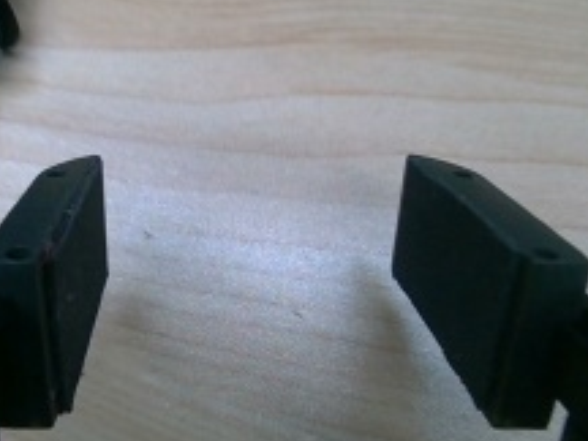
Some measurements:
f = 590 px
Question: Estimate the distance between the camera and pixel 466,202.
a. 5 cm
b. 8 cm
Answer: b

Question: Measure the straight-line distance from pixel 328,63 to pixel 556,110.
a. 3 cm
b. 5 cm
Answer: b

Question: Which sits closer to the camera, pixel 556,110 or pixel 308,284, in this frame?
a. pixel 556,110
b. pixel 308,284
Answer: b

